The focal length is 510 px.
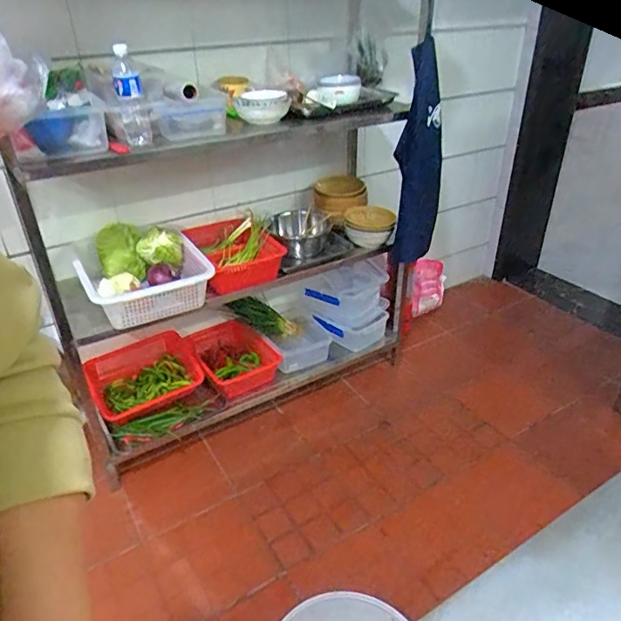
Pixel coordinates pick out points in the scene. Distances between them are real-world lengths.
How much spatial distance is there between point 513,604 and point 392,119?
1217 millimetres

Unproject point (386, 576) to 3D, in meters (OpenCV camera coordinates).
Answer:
(0.210, 0.732, 1.409)

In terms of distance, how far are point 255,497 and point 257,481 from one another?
6.7cm

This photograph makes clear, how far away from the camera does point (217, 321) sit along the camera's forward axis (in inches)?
71.87

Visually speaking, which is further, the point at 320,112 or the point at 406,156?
the point at 406,156

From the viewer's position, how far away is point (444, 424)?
1.97m

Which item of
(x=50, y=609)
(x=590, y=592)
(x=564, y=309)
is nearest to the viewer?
(x=50, y=609)

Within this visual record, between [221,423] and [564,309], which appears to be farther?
[564,309]

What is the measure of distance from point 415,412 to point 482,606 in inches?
58.28

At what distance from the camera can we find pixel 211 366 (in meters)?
1.92

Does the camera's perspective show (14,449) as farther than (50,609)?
Yes

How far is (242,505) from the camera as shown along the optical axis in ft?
5.33

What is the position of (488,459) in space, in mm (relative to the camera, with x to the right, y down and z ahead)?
(647, 540, 1862)

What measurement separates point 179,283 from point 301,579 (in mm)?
877

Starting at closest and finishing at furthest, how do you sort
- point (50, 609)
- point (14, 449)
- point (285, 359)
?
1. point (50, 609)
2. point (14, 449)
3. point (285, 359)

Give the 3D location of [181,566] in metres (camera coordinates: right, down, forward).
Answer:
(-0.361, 0.718, 1.439)

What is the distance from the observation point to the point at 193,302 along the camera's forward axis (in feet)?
4.55

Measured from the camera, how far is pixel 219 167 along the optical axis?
1.58m

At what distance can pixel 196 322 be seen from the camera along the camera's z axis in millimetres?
1790

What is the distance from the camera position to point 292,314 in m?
2.02

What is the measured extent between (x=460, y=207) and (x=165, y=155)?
56.68 inches

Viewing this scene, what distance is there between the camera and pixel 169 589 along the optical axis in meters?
1.37

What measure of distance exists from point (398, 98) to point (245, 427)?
1240mm
